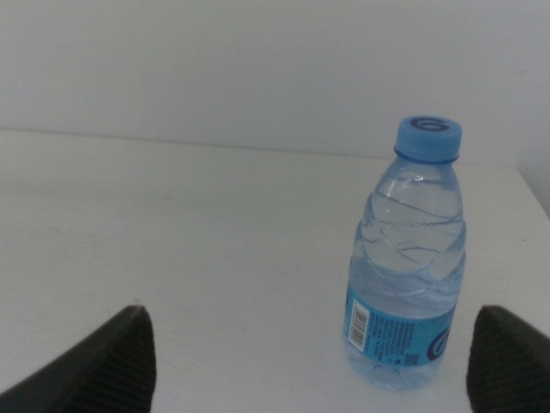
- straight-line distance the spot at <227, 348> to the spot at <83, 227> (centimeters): 19.7
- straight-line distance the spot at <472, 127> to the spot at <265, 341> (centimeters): 38.4
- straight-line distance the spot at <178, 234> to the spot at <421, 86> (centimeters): 31.7
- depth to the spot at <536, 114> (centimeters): 57.4
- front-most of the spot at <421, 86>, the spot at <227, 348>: spot at <227, 348>
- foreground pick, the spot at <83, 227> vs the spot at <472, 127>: spot at <83, 227>
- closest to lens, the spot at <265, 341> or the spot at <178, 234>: spot at <265, 341>
